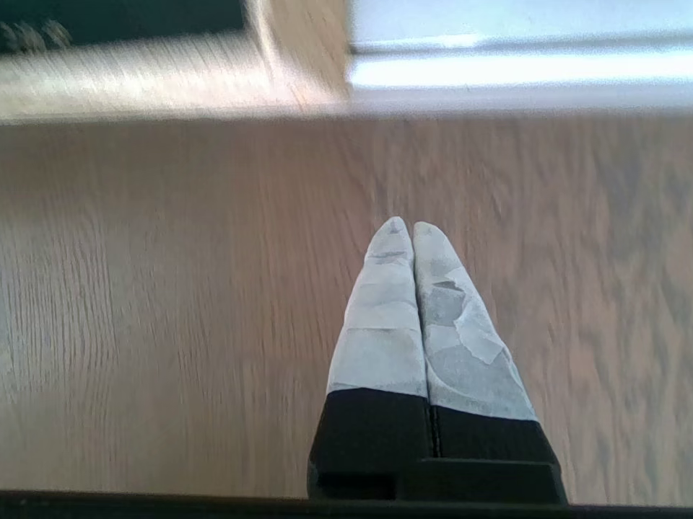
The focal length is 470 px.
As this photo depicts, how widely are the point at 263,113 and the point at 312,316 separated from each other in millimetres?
186

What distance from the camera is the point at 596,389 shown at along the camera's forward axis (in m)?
0.38

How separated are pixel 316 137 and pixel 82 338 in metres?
0.33

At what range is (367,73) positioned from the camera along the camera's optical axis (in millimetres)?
315

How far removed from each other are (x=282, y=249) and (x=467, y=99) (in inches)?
7.98

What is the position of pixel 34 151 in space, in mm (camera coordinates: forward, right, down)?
(467, -308, -107)

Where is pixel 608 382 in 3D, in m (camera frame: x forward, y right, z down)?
(0.379, 0.222, 0.104)

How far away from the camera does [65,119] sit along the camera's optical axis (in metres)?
0.45

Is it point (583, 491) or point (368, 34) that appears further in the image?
point (583, 491)

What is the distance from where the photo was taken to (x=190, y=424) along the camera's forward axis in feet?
1.58

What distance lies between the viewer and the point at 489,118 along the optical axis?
1.199ft

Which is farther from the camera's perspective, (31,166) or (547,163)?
(31,166)

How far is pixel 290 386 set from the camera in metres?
0.45

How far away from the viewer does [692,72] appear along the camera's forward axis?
0.27m

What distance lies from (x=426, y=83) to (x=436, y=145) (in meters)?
0.08

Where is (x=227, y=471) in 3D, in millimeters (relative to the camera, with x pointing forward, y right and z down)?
(482, -122, 220)

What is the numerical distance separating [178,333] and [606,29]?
0.43m

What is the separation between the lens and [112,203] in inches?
18.00

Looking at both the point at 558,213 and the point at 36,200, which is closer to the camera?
the point at 558,213

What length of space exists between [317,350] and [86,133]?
303 millimetres

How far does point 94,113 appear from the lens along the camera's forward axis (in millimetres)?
426
